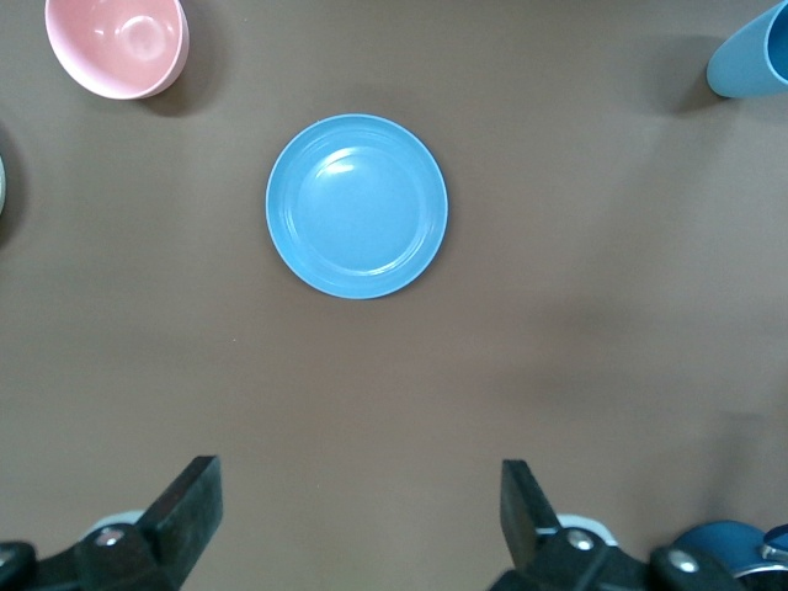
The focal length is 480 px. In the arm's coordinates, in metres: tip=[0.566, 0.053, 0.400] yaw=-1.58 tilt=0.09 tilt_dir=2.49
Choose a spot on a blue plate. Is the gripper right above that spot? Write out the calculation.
Blue plate: pixel (357, 203)
Going straight down, the gripper lands at: (401, 287)
Error right in the picture ≈ -0.049 m
Error up in the picture ≈ 0.094 m
Picture right, in the arm's axes = (cos(yaw), sin(yaw)) = (cos(-1.58), sin(-1.58)) = (-0.009, -1.000)
Picture up, in the arm's axes = (-sin(yaw), cos(yaw)) = (1.000, -0.009)
Move = error right × picture right + error up × picture up = -0.049 × (-0.009, -1.000) + 0.094 × (1.000, -0.009) = (0.094, 0.048) m
Target = tip + move = (0.566, 0.053) + (0.094, 0.048) = (0.660, 0.101) m
Distance to move = √(0.094² + 0.048²) = 0.106 m
Lined up (within 0.02 m)? 0.106 ≥ 0.02, so no
